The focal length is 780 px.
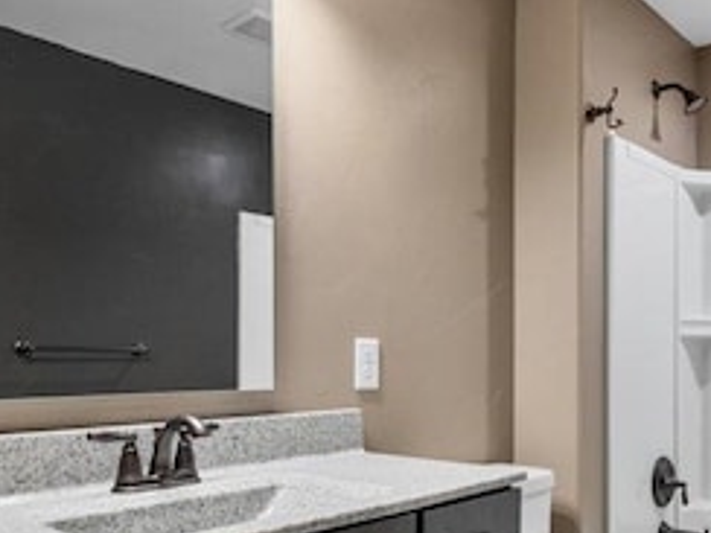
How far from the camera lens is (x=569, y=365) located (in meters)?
2.33

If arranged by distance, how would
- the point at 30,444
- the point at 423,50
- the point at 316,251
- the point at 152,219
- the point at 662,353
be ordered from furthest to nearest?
the point at 662,353 > the point at 423,50 > the point at 316,251 > the point at 152,219 > the point at 30,444

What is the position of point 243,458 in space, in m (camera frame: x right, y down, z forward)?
(-0.23, 0.42, 1.71)

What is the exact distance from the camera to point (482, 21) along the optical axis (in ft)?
8.24

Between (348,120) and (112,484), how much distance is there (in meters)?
1.06

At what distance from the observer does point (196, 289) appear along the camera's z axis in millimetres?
1697

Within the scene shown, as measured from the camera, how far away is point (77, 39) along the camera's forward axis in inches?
62.1

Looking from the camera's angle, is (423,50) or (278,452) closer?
(278,452)

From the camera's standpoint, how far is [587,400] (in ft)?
7.69

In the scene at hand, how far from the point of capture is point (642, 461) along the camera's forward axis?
2.57 m

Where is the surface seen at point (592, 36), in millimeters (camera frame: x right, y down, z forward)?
(787, -742, 2547)

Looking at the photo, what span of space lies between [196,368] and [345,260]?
1.65ft

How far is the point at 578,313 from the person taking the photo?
92.4 inches

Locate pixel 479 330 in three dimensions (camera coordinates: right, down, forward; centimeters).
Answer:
(39, 20, 239)

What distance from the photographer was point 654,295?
8.89ft

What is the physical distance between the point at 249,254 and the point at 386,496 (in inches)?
27.7

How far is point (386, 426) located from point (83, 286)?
2.86 feet

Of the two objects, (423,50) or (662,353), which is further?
(662,353)

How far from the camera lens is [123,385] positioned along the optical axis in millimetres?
1561

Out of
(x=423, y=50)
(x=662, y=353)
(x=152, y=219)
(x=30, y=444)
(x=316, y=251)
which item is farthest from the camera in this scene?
(x=662, y=353)

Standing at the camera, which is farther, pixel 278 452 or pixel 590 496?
pixel 590 496

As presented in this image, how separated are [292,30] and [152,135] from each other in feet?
1.55

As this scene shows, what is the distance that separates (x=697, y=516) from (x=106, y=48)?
8.42 feet
